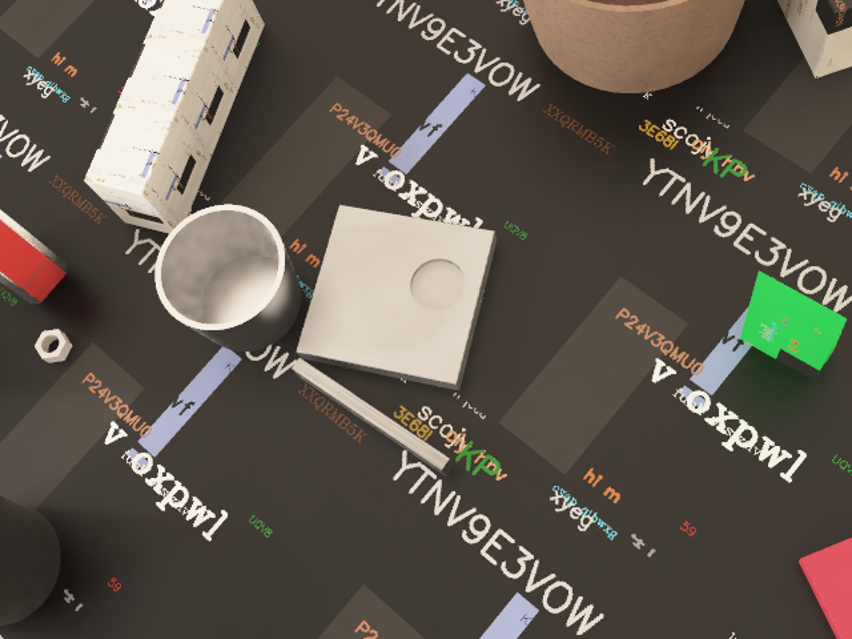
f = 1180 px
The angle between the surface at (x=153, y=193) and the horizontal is 90 deg.
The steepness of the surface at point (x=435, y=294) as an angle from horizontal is 0 deg.
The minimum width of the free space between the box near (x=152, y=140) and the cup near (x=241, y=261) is 3.0 centimetres.
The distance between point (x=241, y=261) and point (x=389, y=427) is 16.3 centimetres.
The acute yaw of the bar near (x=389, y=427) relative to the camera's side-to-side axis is 36 deg.
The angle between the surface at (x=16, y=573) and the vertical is 1 deg.
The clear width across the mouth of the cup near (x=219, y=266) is 7.5 centimetres.
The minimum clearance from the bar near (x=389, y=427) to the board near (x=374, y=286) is 0.5 centimetres.
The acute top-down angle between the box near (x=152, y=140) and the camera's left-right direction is 72 deg.
